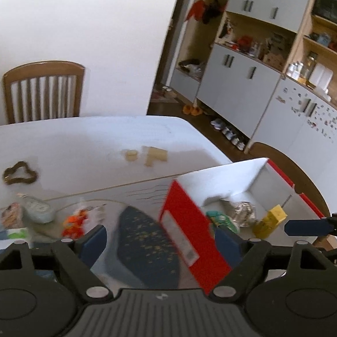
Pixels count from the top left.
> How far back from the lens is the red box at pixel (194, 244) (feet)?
1.0 feet
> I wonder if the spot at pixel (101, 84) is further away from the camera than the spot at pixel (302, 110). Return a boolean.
false
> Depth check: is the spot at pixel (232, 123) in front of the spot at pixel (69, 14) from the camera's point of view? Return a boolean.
false
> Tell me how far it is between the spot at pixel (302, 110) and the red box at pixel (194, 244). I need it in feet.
6.3 feet
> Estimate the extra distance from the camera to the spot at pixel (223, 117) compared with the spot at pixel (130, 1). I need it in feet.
5.5 feet
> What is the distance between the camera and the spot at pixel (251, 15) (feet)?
5.9 feet
